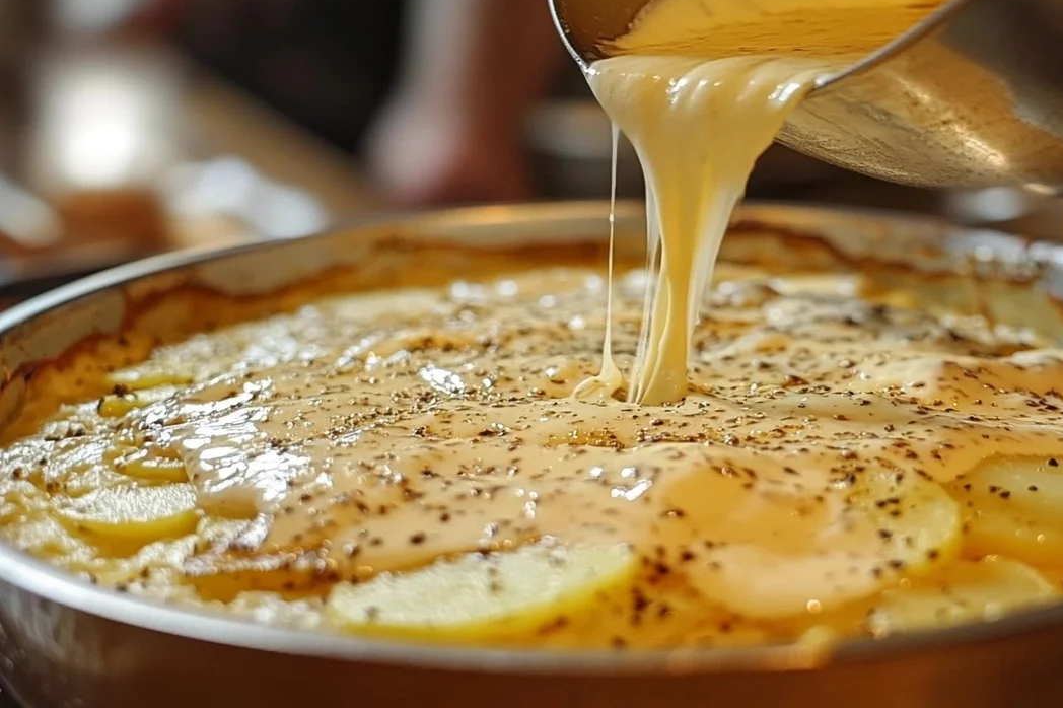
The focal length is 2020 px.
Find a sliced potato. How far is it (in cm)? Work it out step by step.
Location: (483, 594)
Edges: (329, 617), (637, 569)
Size in the image = √((637 − 329)² + (617 − 569)²) = 312 px
Actual size ≈ 6.0 cm
Distance from the camera = focal length × actual size / size in the image = 2020 × 6.0 / 312 = 38.8 cm
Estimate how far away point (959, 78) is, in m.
0.426
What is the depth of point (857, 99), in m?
0.439
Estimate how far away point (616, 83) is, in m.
0.489
